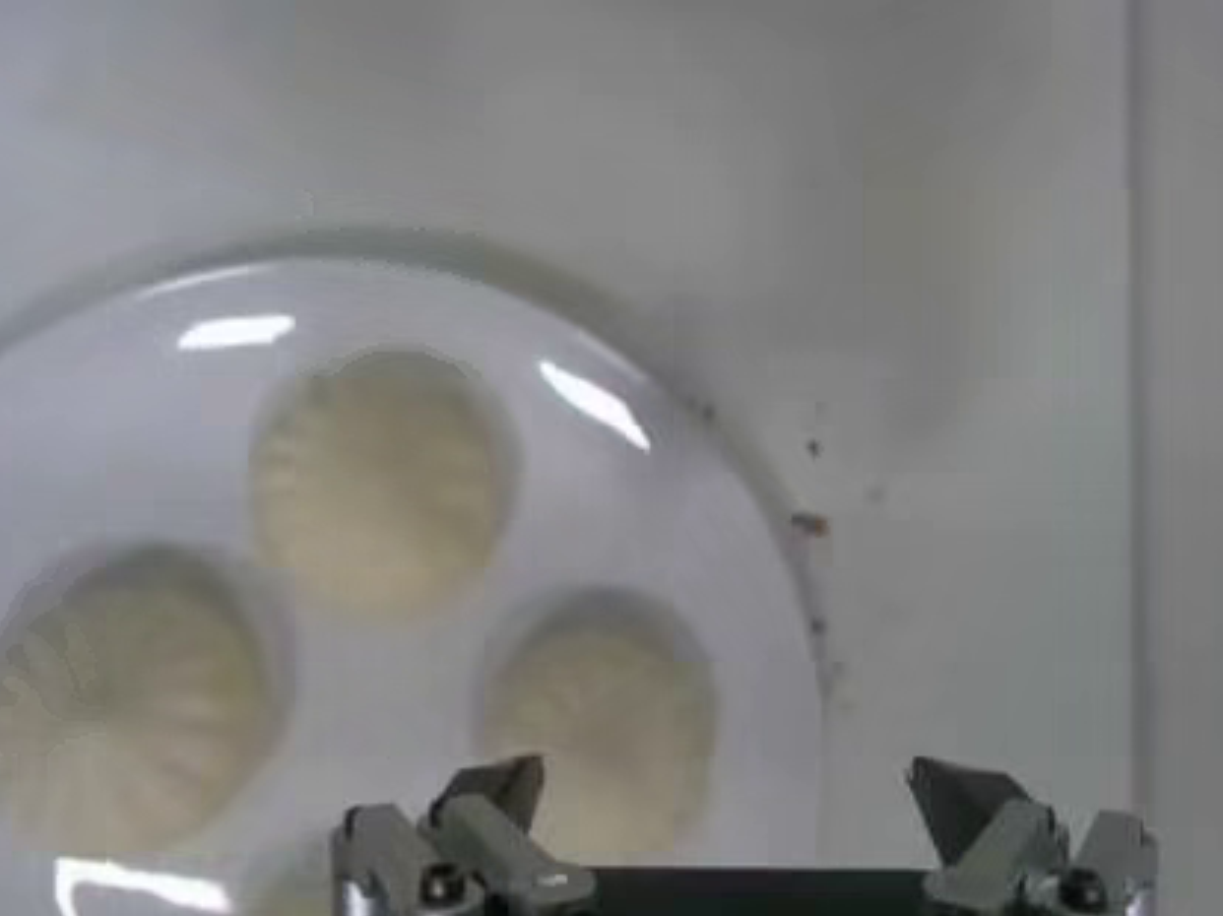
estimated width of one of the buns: 3.1 inches
